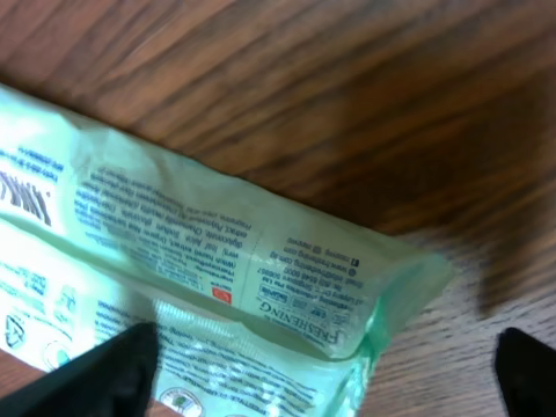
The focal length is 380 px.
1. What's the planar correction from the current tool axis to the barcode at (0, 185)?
8.4 cm to the left, 3.6 cm up.
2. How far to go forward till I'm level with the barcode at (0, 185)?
1.7 cm.
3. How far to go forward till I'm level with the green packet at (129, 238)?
0.9 cm.
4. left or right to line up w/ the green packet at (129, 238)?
Left.
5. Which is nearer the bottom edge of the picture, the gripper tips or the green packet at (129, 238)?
The gripper tips.
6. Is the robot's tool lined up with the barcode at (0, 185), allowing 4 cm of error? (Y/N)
N.
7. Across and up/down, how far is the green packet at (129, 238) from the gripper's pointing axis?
4.9 cm to the left, 2.5 cm up.
